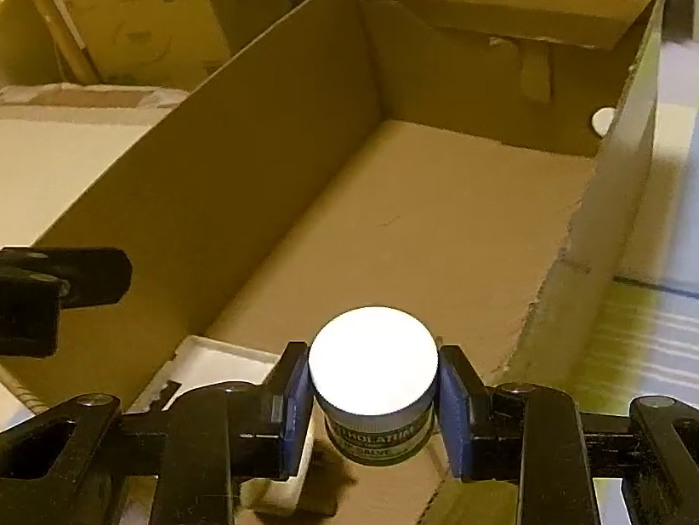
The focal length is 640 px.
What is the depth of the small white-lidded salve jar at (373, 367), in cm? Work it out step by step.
True span ≈ 3.5 cm
Edges: (373, 306), (373, 465)
Span in pixels = 465 - 306 = 159 px
Distance from the camera = focal length × true span / span in pixels = 640 × 3.5 / 159 = 14.1 cm
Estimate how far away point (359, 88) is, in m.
0.454
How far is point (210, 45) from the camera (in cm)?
117.0
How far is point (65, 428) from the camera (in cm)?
8.1
